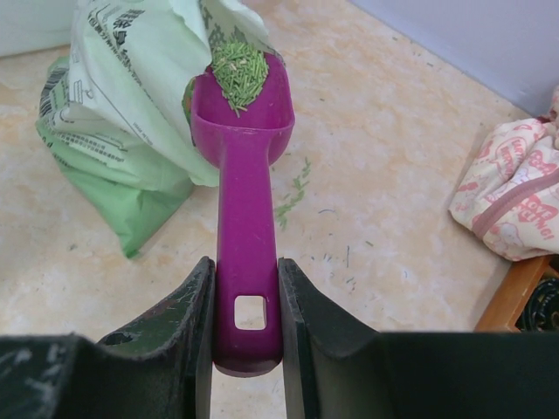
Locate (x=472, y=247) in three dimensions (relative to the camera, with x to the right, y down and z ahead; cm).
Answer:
(22.2, 4.4, 44.5)

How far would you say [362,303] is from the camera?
1.264 feet

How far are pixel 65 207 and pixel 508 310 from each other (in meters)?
0.44

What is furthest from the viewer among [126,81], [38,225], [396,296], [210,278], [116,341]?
[396,296]

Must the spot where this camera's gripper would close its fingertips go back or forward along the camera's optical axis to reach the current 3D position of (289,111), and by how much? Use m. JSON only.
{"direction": "forward", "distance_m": 0.065}

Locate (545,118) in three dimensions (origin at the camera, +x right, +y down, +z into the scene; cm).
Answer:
(38.6, -13.3, 56.2)

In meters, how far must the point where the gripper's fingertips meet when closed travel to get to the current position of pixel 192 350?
0.07

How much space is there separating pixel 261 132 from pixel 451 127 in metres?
0.42

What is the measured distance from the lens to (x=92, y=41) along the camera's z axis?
0.25 metres

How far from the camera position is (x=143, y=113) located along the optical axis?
26.3 cm

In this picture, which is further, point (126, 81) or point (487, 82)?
point (487, 82)

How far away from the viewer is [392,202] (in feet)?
1.47

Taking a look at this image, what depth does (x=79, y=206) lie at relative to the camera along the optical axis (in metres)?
0.36

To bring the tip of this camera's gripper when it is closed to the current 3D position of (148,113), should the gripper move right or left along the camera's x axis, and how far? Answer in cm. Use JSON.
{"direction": "left", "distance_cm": 8.2}

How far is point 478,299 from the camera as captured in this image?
0.42 m

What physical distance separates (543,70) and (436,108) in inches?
6.56

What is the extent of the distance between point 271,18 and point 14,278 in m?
0.46

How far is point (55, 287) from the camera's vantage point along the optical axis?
1.076 feet

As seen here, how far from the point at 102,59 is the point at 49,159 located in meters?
0.18

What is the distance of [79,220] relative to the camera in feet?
1.18

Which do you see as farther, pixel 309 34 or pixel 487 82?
pixel 487 82

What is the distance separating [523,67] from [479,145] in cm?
15.1

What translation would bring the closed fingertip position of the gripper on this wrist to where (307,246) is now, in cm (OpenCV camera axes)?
(4.0, 1.8, 25.1)

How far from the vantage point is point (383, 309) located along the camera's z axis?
1.273 feet

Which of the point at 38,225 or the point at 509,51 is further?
the point at 509,51

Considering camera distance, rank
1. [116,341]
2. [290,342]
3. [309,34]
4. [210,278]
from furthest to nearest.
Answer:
[309,34] → [210,278] → [290,342] → [116,341]

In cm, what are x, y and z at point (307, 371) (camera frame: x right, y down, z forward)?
(0.5, 3.1, 7.2)
